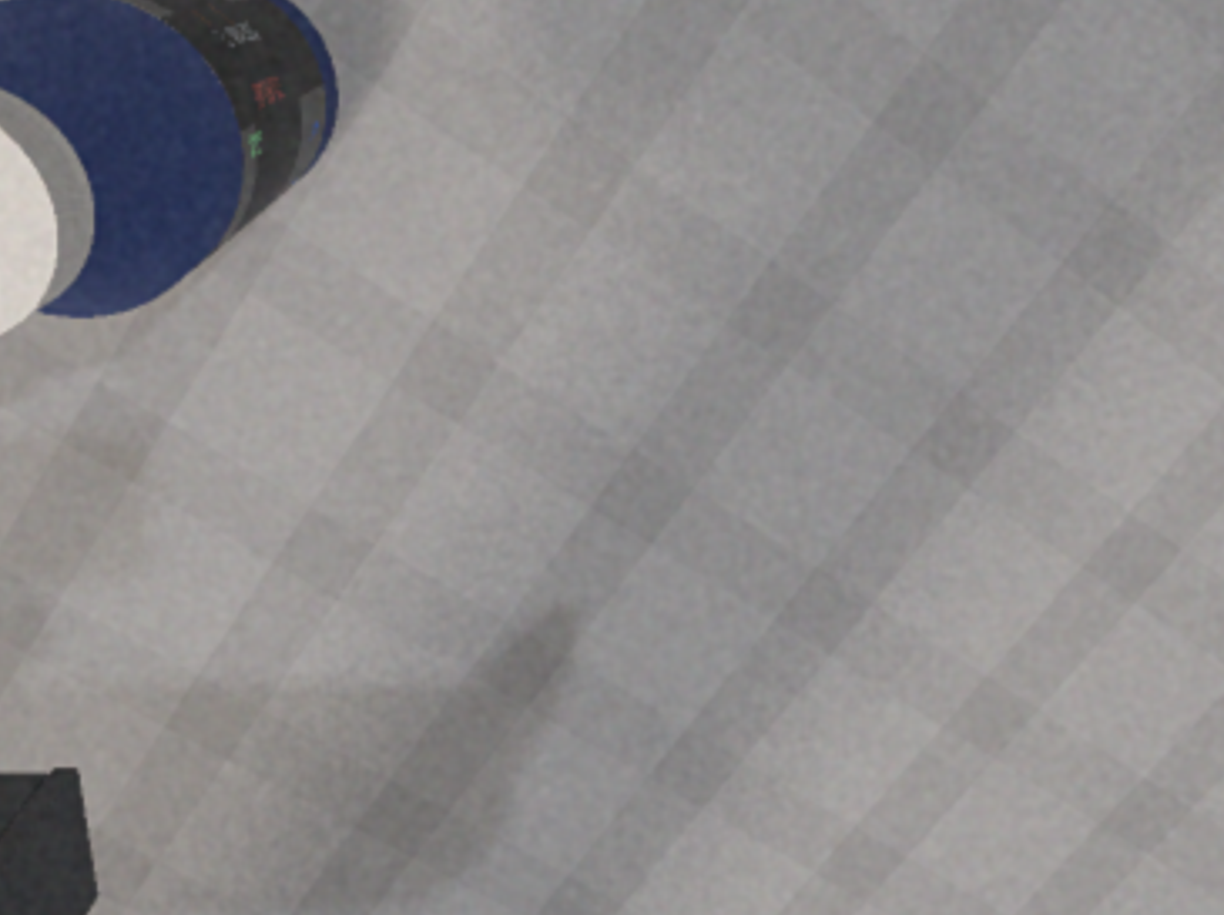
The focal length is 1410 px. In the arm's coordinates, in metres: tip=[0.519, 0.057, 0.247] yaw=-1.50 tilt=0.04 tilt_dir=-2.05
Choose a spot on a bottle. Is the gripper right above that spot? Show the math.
Bottle: at (65, 155)
Spot straight below the gripper: (667, 236)
Error right in the picture ≈ -0.081 m
Error up in the picture ≈ 0.038 m
Picture right, in the arm's axes = (cos(yaw), sin(yaw)) = (cos(-1.50), sin(-1.50)) = (0.071, -0.997)
Picture up, in the arm's axes = (-sin(yaw), cos(yaw)) = (0.997, 0.071)
Move = error right × picture right + error up × picture up = -0.081 × (0.071, -0.997) + 0.038 × (0.997, 0.071) = (0.032, 0.083) m
New position = tip + move = (0.519, 0.057) + (0.032, 0.083) = (0.551, 0.140) m
Length of the move = √(0.032² + 0.083²) = 0.089 m
Lined up (within 0.02 m)? 0.089 ≥ 0.02, so no
